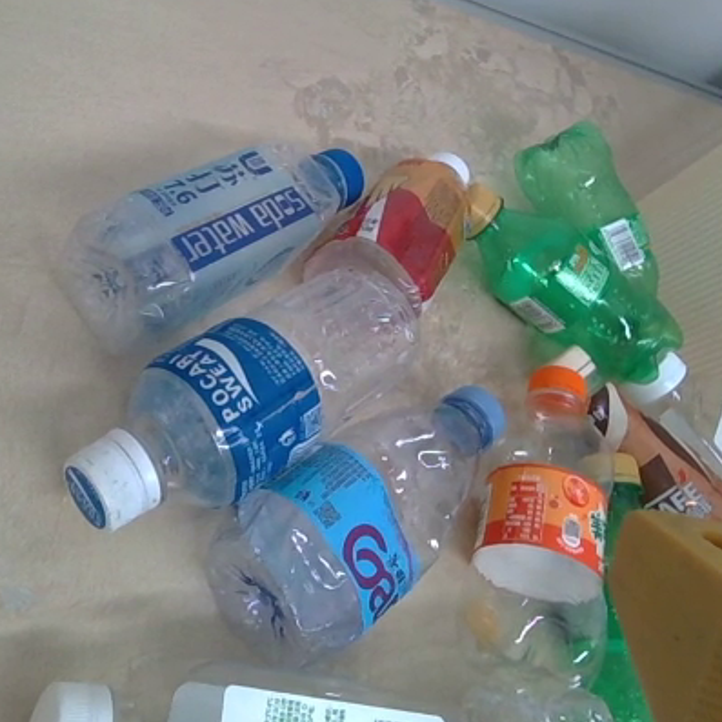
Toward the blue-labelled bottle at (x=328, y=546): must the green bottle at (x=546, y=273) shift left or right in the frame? left
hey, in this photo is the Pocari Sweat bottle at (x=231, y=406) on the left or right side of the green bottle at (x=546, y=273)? left
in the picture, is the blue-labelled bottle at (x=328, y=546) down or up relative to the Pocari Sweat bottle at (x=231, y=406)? down
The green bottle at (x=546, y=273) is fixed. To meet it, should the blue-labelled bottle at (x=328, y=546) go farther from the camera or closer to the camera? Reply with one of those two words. farther
